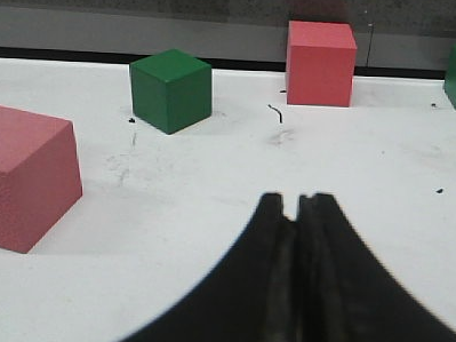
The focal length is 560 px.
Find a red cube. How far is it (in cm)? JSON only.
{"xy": [321, 48], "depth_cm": 49.3}
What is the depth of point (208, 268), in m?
0.335
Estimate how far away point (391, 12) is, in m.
0.553
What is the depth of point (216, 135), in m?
0.464
